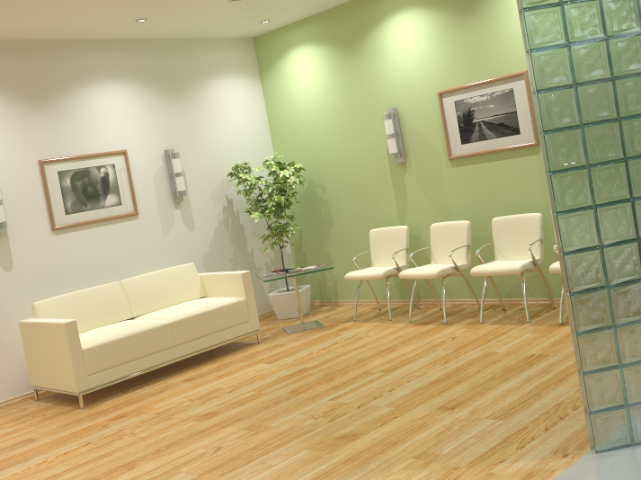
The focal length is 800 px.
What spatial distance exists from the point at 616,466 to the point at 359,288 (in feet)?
15.3

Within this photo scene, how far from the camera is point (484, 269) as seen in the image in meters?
7.16

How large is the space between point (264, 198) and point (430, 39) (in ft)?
9.40

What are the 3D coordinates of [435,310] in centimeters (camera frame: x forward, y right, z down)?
(820, 117, 71)

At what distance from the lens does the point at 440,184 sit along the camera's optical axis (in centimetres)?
820

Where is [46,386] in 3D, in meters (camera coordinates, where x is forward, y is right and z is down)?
(6.97, -2.41, 1.28)

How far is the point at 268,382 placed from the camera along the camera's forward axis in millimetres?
6460

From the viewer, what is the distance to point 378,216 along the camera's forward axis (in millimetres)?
8825

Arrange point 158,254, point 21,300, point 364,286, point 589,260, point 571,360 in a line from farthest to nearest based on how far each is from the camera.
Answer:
point 364,286, point 158,254, point 21,300, point 571,360, point 589,260

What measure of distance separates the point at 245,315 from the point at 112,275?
4.72ft

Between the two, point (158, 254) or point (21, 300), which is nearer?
point (21, 300)

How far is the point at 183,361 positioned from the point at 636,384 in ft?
15.6

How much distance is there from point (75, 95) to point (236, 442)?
436 cm

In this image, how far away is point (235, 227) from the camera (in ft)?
30.4

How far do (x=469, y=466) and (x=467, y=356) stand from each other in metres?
2.16

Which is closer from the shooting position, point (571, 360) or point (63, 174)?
point (571, 360)

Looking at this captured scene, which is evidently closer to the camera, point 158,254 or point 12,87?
point 12,87

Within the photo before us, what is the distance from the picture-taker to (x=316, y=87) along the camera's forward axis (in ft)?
29.9

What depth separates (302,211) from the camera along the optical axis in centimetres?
962

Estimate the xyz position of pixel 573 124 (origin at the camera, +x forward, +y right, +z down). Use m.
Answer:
(3.91, 1.22, -0.56)

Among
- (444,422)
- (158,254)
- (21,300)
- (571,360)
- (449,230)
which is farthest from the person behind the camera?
(158,254)

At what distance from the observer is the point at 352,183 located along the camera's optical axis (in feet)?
29.5

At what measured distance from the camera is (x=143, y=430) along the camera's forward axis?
572cm
